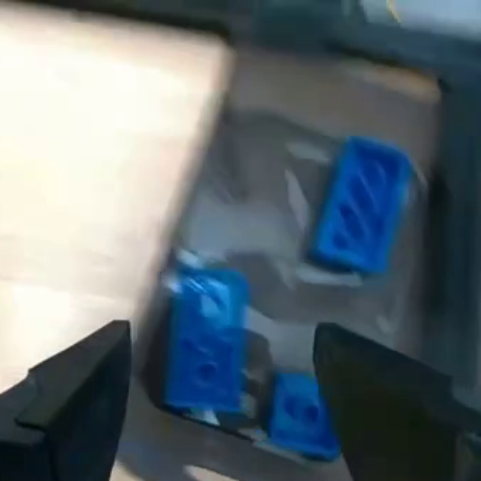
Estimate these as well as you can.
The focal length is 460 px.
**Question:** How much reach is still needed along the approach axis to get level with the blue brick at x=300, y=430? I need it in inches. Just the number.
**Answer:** 2.7

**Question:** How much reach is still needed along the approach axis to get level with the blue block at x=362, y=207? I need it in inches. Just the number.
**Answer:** 5.1

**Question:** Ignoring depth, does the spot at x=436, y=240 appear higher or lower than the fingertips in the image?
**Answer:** higher

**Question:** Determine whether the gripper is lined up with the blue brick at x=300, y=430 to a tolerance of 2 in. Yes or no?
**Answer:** no

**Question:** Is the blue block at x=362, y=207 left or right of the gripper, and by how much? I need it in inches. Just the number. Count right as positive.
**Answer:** 3.1

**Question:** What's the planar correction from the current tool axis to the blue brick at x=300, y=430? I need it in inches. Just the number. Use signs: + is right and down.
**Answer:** [1.6, 3.6]

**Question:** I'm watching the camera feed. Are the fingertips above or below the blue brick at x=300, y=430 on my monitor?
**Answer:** above

